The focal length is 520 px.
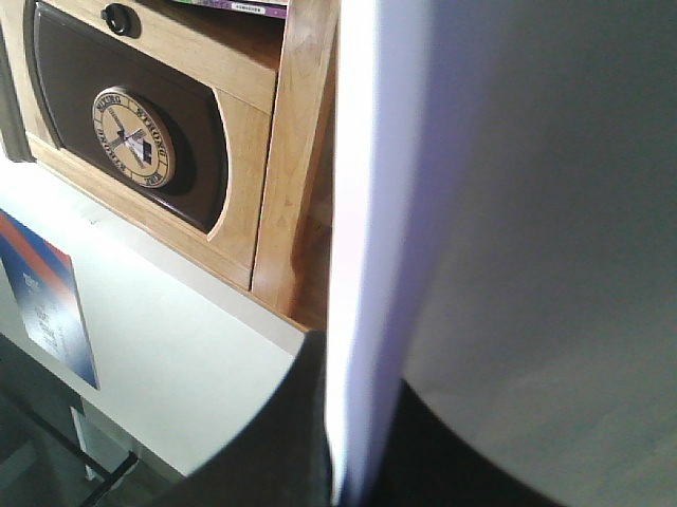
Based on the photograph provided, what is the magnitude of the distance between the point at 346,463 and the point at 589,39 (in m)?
0.292

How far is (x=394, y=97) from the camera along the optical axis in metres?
0.076

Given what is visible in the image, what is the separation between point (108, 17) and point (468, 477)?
723 millimetres

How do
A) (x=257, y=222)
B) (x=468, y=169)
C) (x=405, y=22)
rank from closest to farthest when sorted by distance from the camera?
(x=405, y=22) → (x=468, y=169) → (x=257, y=222)

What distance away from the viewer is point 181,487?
2.43 inches

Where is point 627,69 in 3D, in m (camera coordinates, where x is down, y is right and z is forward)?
(-0.095, 0.163, 0.296)

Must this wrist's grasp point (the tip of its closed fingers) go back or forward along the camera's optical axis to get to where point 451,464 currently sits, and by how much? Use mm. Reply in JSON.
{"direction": "back", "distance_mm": 52}

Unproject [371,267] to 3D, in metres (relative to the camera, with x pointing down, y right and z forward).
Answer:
(0.004, 0.005, 0.071)

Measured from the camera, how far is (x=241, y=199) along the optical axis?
71.7 cm

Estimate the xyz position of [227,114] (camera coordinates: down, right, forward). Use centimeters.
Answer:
(-15.2, -13.4, 64.2)

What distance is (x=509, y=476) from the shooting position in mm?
65

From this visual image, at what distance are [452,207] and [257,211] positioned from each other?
0.367 meters

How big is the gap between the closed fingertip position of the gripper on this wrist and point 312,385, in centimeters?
3.1

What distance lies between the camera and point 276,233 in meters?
0.735

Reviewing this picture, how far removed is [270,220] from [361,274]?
679 mm

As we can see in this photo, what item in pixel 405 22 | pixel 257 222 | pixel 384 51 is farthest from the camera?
pixel 257 222

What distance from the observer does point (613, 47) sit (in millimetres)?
290

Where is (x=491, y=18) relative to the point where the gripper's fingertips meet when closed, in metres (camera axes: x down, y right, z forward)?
(-0.155, 0.087, 0.178)

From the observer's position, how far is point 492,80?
332mm

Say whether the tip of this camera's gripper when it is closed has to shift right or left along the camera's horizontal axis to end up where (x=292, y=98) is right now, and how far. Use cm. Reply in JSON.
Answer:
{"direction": "left", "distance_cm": 4.9}

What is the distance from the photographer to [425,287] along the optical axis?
1.505 ft

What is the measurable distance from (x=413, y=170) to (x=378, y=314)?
45 millimetres

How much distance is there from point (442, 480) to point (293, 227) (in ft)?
2.153

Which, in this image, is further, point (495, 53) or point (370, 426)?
point (495, 53)

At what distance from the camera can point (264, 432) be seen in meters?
0.076

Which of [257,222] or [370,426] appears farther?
[257,222]
